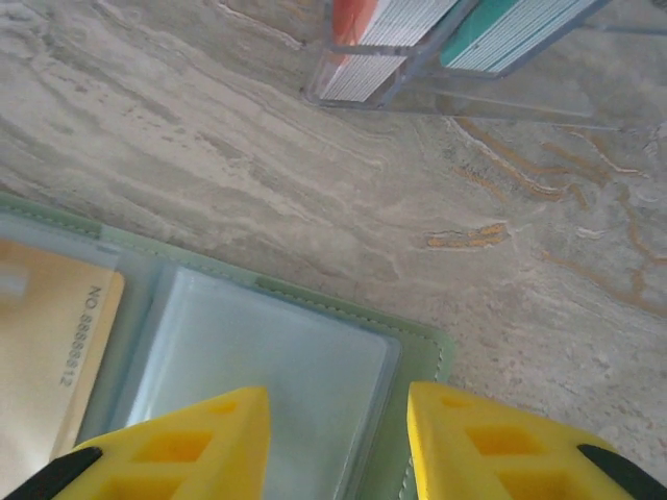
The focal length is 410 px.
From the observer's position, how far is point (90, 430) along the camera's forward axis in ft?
0.334

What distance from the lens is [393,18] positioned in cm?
7.6

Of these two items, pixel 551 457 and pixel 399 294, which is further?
pixel 399 294

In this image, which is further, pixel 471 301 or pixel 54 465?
pixel 471 301

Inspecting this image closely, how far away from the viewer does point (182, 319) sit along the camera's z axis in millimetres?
108

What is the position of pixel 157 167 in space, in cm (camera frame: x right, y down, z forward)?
(-5.0, -2.3, 11.4)

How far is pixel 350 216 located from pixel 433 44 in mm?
49

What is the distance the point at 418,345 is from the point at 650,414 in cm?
7.3

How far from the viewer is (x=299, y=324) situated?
11.1 centimetres

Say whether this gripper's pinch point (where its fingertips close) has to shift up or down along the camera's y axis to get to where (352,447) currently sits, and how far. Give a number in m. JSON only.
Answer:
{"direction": "down", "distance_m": 0.018}

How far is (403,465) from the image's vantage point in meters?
0.110

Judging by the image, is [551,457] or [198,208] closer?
[551,457]

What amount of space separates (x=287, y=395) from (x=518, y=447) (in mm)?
58

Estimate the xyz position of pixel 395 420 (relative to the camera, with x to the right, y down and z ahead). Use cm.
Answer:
(1.6, 4.6, 11.0)

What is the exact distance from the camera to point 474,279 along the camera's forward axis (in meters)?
0.117

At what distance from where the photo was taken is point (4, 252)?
10.1cm

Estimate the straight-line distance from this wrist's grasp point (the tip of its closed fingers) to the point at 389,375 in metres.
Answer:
0.022

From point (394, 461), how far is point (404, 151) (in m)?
0.086

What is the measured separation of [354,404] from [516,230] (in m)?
0.068

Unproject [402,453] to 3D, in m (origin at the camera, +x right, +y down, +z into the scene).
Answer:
(0.018, 0.055, 0.109)

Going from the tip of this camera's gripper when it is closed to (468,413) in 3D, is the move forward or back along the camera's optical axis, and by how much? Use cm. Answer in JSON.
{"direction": "back", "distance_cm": 1.9}

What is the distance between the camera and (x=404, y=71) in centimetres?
9.4

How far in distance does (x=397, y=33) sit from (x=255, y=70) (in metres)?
0.050

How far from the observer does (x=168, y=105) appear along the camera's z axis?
115 mm

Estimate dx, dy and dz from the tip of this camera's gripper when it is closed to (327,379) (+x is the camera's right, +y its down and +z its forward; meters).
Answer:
(-0.003, -0.001, 0.016)
